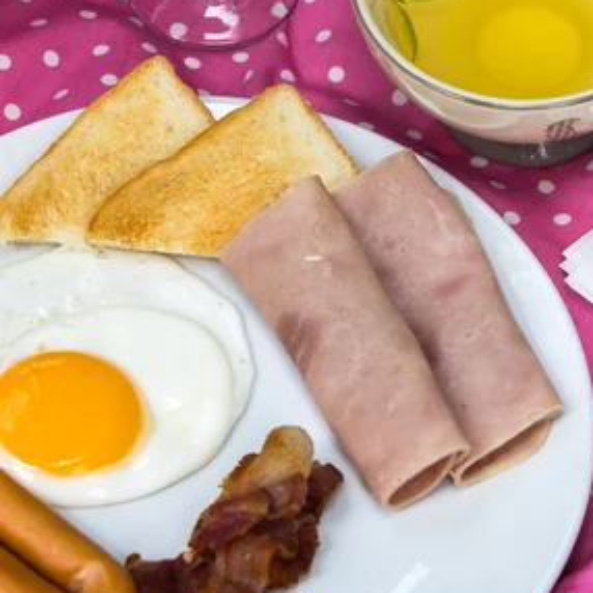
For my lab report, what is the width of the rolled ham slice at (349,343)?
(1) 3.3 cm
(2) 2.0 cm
1

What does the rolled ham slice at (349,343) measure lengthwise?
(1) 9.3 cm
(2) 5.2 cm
1

